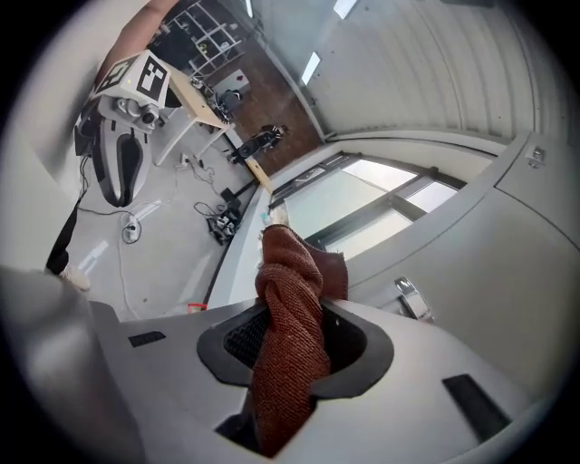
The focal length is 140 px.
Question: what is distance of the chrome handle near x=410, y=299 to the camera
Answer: 0.07 meters

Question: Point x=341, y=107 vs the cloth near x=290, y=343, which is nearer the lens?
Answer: the cloth near x=290, y=343

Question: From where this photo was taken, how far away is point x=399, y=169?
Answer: 1.48 meters

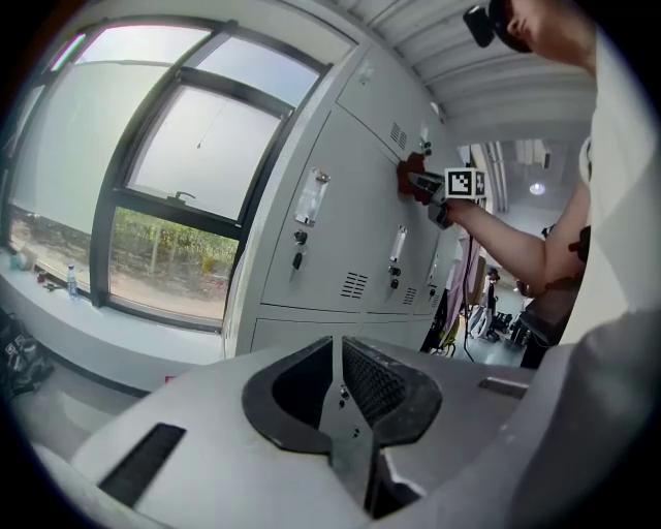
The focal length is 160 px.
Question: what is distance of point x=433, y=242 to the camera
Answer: 0.54 meters

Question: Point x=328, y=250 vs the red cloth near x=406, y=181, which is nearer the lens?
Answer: point x=328, y=250

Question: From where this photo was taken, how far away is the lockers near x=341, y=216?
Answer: 0.32 meters

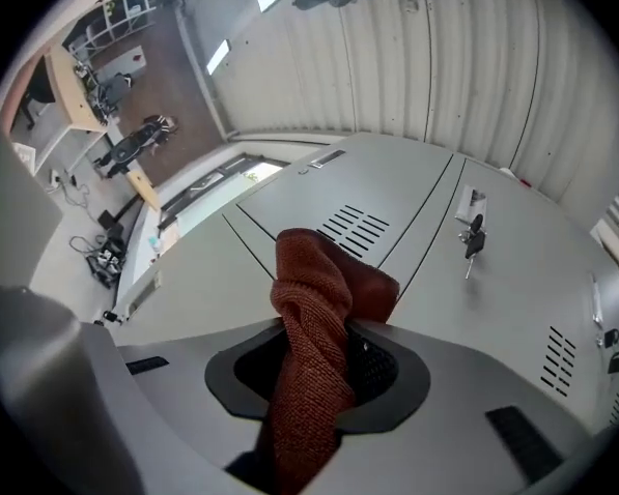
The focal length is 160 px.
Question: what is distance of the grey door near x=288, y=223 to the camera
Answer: 0.19 meters

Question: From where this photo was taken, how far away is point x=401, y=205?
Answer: 0.17 meters

